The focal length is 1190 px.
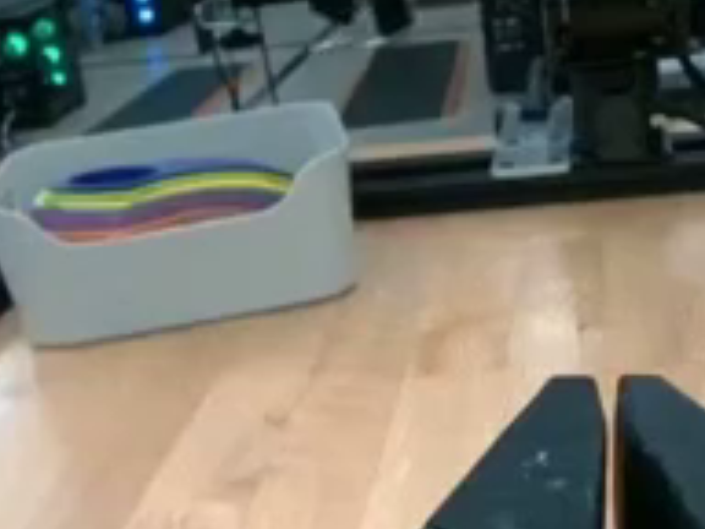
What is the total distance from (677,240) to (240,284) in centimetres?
24.2

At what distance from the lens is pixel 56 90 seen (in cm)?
506.9

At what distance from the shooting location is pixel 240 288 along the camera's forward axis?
2.133 feet

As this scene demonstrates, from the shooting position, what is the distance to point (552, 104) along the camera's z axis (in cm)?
83.4

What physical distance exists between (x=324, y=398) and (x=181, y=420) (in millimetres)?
65

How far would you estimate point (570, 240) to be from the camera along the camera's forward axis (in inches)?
26.72

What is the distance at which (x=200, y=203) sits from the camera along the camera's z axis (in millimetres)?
673

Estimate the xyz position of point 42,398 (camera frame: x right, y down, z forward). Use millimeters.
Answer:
(-147, 64, 594)

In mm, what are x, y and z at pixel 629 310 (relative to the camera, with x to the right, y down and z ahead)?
(137, 23, 578)

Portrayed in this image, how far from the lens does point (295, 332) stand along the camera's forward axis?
621 mm

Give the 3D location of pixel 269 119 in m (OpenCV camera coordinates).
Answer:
(-0.049, -0.090, 0.744)

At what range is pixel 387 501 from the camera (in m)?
0.452

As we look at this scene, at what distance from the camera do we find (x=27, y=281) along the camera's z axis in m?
0.645

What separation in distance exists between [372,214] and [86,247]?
0.662 feet

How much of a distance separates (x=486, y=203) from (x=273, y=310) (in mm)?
171

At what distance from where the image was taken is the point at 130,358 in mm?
625

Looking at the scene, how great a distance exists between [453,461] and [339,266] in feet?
0.660

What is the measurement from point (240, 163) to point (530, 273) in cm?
18.3
